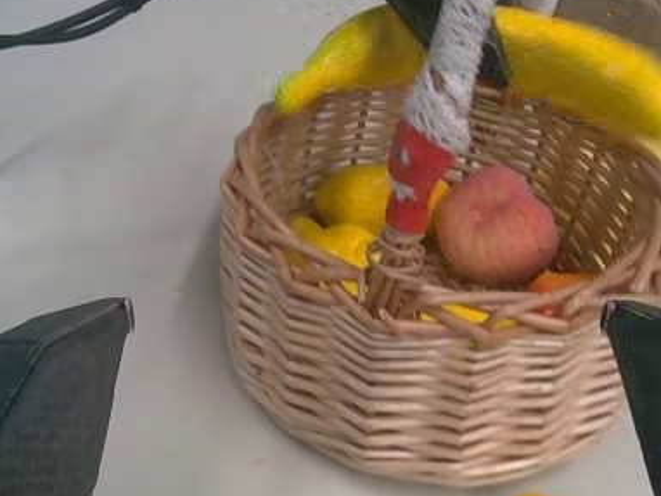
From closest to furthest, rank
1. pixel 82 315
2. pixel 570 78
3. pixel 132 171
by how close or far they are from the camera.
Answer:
pixel 82 315, pixel 570 78, pixel 132 171

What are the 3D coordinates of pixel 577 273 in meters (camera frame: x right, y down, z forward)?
(0.117, 0.012, 0.324)

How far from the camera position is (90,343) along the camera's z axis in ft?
0.279

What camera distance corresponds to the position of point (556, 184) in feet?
1.179

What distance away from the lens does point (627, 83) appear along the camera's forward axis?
28.1cm

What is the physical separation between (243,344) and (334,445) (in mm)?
54

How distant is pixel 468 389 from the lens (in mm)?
233

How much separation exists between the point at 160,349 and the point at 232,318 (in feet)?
0.200

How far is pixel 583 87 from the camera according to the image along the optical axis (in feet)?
0.979

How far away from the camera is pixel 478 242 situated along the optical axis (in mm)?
328

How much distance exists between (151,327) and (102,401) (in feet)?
0.812

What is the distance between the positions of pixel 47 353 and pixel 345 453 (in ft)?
0.702

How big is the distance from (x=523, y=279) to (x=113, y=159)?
0.264 metres

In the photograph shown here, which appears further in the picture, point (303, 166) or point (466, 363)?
point (303, 166)

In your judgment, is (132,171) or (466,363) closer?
(466,363)

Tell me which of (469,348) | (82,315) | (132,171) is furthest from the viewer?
(132,171)

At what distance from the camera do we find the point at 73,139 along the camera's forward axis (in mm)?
449

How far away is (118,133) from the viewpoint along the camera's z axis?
1.497 ft

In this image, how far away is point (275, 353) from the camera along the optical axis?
0.261 meters

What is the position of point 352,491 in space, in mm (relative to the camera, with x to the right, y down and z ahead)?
(9, 98, 273)

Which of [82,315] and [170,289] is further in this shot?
[170,289]

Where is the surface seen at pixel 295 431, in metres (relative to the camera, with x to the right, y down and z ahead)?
(-0.014, 0.075, 0.278)

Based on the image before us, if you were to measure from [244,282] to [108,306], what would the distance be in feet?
0.538
